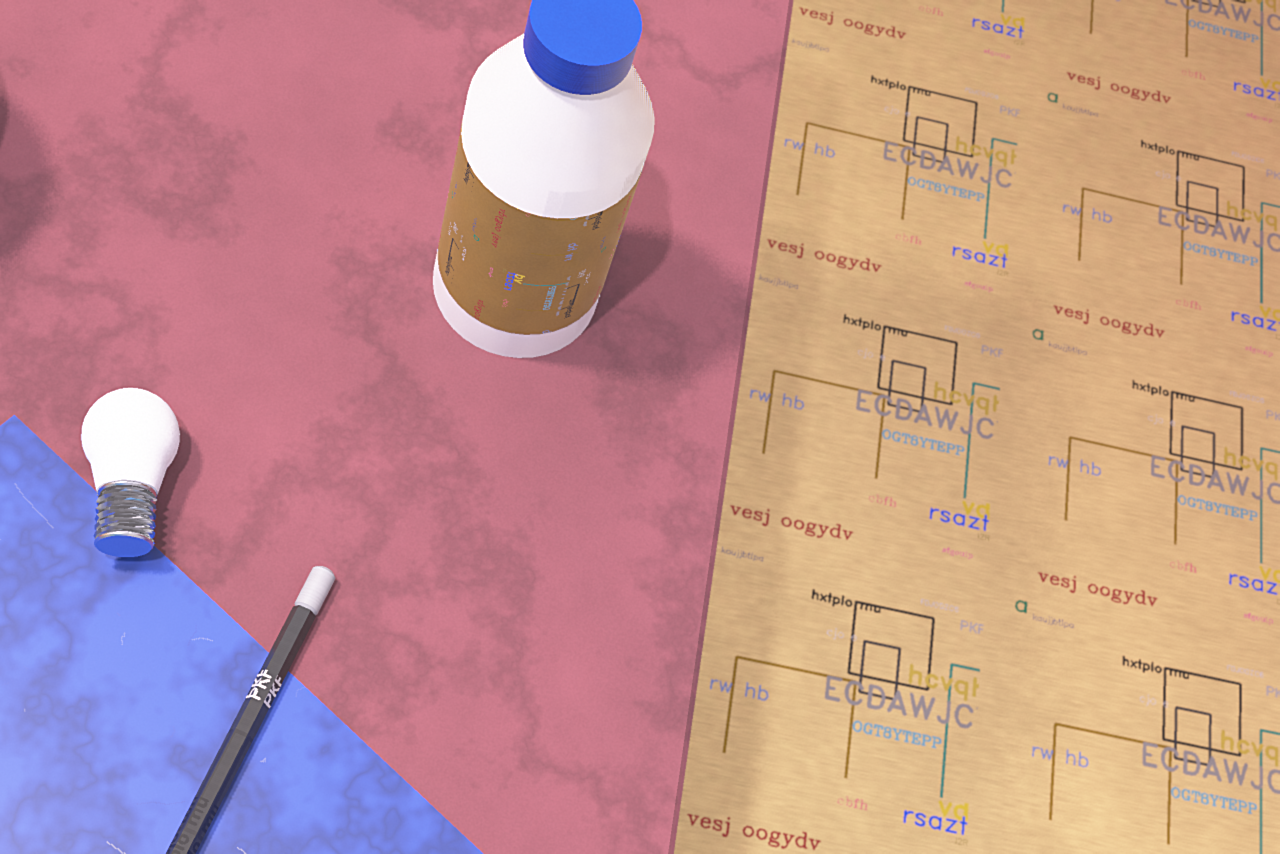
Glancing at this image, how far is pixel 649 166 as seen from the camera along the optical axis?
698 mm

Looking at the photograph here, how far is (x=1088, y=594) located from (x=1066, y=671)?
6.5cm

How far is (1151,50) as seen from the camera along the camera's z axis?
69.64 inches

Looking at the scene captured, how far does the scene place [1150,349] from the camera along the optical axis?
64.09 inches

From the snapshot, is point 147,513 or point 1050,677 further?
point 1050,677

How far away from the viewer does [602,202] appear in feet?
1.91

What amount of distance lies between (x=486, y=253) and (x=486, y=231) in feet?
0.03

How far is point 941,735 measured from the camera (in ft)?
4.74

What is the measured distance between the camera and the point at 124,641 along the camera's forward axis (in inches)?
23.21

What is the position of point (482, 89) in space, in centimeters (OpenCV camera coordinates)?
(-4.3, -9.3, 57.4)

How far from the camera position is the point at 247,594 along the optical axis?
23.74 inches

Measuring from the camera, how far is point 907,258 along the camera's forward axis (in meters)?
1.62

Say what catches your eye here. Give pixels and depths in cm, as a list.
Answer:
- bulb [128, 466]: 58.9 cm

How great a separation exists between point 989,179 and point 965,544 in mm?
328

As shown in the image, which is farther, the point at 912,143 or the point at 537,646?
the point at 912,143

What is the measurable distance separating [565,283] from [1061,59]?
3.995 feet

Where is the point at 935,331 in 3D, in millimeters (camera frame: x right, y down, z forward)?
(227, -73, 1598)

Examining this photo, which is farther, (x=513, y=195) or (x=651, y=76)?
(x=651, y=76)
